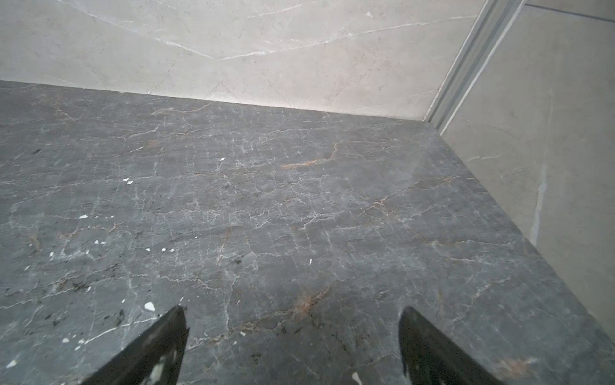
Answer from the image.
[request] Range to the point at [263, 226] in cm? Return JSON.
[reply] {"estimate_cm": 22.7}
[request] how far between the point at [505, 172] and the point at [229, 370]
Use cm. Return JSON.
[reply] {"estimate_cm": 44.4}
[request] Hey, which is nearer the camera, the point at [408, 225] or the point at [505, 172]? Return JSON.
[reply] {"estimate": "point at [408, 225]"}
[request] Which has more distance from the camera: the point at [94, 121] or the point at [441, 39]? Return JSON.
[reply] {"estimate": "point at [441, 39]"}
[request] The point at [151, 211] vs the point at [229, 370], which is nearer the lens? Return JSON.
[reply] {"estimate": "point at [229, 370]"}
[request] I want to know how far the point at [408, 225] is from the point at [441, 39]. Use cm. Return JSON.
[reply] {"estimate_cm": 33.6}
